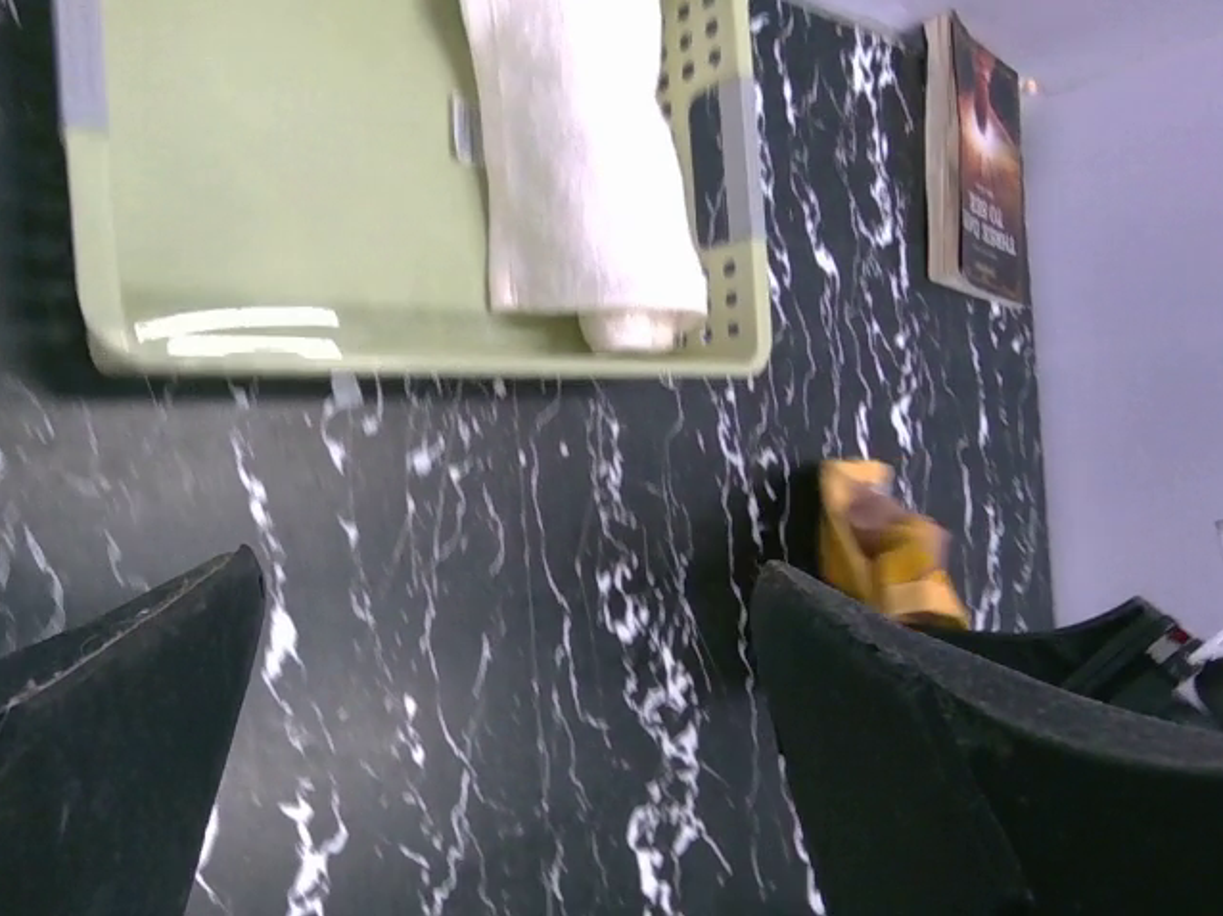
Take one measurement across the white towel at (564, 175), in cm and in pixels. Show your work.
Real size ≈ 8.8 cm
Edges: (487, 183), (677, 164)
Size in the image = √((677 − 487)² + (183 − 164)²) = 191 px
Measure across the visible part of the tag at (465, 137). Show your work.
Real size ≈ 3.1 cm
Edges: (463, 98), (468, 165)
Size in the image = √((468 − 463)² + (165 − 98)²) = 67 px
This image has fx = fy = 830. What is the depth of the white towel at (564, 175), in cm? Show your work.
Distance = focal length × real size ÷ size in the image = 830 × 8.8 ÷ 191 = 38.2 cm
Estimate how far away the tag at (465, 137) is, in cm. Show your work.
Distance = focal length × real size ÷ size in the image = 830 × 3.1 ÷ 67 = 38.4 cm
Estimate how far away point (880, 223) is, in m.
0.60
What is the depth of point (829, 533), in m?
0.49
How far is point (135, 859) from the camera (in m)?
0.10
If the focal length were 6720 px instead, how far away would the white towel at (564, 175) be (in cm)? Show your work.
Distance = focal length × real size ÷ size in the image = 6720 × 8.8 ÷ 191 = 309.6 cm
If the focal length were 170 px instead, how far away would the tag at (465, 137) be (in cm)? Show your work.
Distance = focal length × real size ÷ size in the image = 170 × 3.1 ÷ 67 = 7.9 cm
